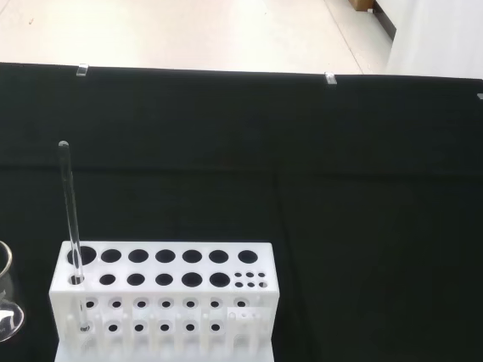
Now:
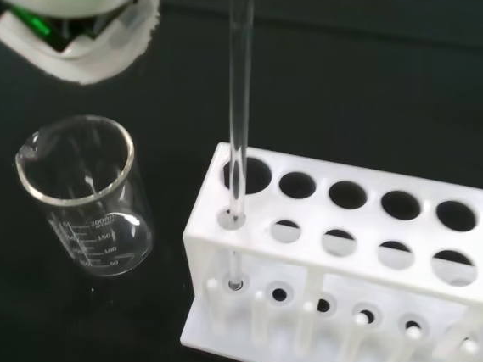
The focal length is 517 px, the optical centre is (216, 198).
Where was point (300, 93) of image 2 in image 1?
[111, 212]
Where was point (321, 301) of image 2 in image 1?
[138, 326]
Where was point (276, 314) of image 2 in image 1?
[112, 338]
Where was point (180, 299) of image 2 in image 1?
[50, 346]
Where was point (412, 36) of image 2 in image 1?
[174, 171]
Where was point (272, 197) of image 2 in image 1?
[97, 264]
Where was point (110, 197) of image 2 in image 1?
[1, 280]
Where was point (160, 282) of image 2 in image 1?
[34, 338]
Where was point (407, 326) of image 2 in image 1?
[187, 329]
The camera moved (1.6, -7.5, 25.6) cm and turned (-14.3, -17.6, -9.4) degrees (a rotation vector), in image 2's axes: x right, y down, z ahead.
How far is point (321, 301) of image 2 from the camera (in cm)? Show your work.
Match in image 1: (138, 326)
Lens distortion: small
With the camera's turn undone = (138, 326) rotated by (14.3, 17.6, 9.4) degrees = (289, 193)
Disparity in y = 193 - 301 = -108 px
Pixels from centre = 193 - 198 = -5 px
Depth = (focal length * move down - pixels from centre * move ahead) / disparity = (517 * (-7.5) - (-5) * 25.6) / (-108) = (-3877.5 - (-128)) / (-108) = -3749.5 / (-108) = 34.7 cm
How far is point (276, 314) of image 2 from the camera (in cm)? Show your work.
Match in image 1: (112, 338)
Lens distortion: small
With the camera's turn undone = (112, 338) rotated by (14.3, 17.6, 9.4) degrees = (263, 199)
Disparity in y = 199 - 314 = -115 px
Pixels from centre = 199 - 198 = 1 px
Depth = (focal length * move down - pixels from centre * move ahead) / disparity = (517 * (-7.5) - 1 * 25.6) / (-115) = (-3877.5 - 25.6) / (-115) = -3903.1 / (-115) = 33.9 cm
